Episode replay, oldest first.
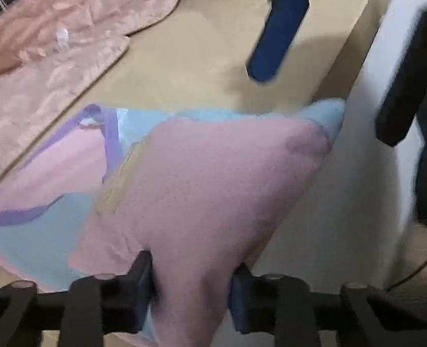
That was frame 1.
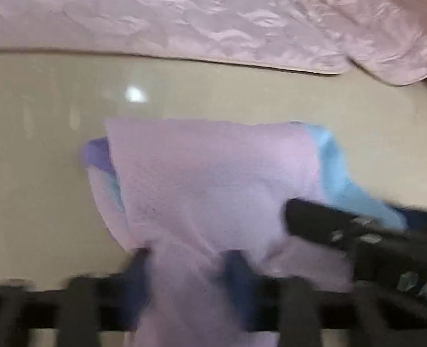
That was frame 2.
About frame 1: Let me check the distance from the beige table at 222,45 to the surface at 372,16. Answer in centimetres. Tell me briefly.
roughly 15.2 centimetres
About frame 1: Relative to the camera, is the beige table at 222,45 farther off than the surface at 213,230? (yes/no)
Yes.
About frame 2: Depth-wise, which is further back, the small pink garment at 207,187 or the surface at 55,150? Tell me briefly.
Looks like the surface at 55,150.
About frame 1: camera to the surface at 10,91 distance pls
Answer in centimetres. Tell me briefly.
Depth: 56.2 centimetres.
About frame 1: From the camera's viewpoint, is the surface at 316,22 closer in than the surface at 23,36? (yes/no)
Yes.
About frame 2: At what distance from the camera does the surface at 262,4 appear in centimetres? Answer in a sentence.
The depth is 46.2 centimetres.
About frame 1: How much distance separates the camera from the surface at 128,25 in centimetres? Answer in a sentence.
It's roughly 52.8 centimetres from the lens.
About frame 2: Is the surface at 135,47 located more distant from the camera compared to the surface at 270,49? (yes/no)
No.
